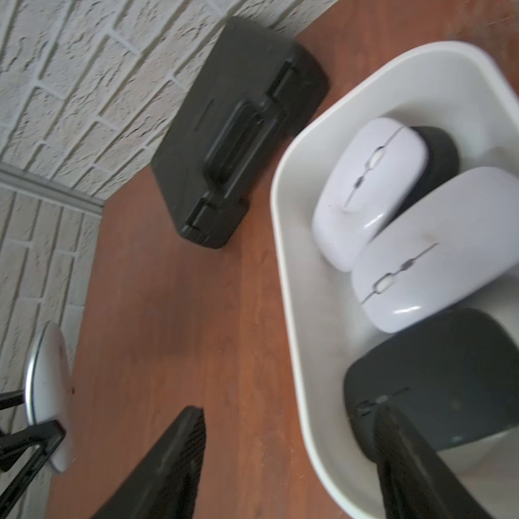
Report the distance the black mouse at [443, 380] lies ahead of the fingertips along the gripper's heading.
Roughly 4.6 cm.
Is the black mouse at [443, 380] left or right of the gripper, and by how much?
Roughly 7.5 cm to the right for the black mouse at [443, 380].
